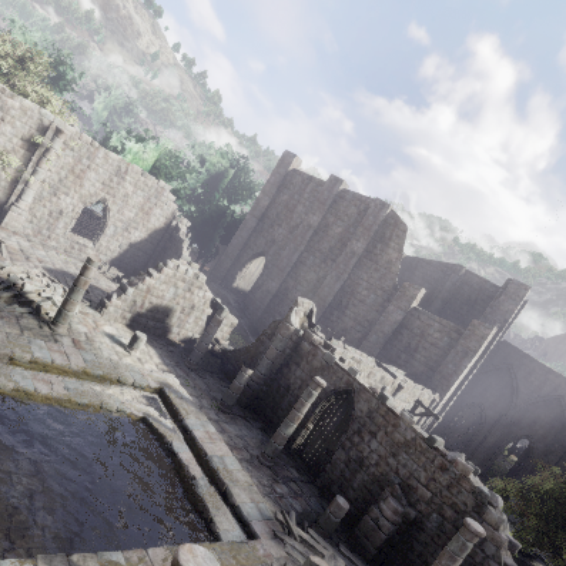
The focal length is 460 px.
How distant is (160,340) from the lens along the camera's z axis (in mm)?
23620

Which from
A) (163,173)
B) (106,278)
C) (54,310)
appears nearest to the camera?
(54,310)

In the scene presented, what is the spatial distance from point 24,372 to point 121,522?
6288 mm

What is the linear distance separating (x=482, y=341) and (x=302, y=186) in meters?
17.7

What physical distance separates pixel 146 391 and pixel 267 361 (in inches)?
251

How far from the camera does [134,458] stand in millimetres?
13557

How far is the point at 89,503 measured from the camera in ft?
35.8

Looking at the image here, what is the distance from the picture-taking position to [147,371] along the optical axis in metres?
18.3

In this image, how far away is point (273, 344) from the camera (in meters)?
22.0

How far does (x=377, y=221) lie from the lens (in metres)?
33.1

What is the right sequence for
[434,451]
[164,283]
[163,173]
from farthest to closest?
[163,173] > [164,283] > [434,451]

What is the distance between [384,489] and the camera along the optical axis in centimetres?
1661

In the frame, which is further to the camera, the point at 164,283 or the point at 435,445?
the point at 164,283

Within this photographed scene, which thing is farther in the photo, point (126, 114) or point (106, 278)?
point (126, 114)

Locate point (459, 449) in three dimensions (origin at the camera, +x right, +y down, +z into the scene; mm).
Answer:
(14294, 13604, 36965)

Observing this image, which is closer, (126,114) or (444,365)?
(444,365)

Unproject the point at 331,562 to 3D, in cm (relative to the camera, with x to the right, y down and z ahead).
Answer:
(148, 861, 1368)

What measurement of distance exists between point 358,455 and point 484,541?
5.11 metres

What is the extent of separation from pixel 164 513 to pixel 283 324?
11.6m

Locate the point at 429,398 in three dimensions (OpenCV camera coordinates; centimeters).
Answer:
(899, 716, 2809)

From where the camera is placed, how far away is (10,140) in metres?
24.7

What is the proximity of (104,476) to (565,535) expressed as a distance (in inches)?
712

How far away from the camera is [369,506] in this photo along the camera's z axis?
17.0m
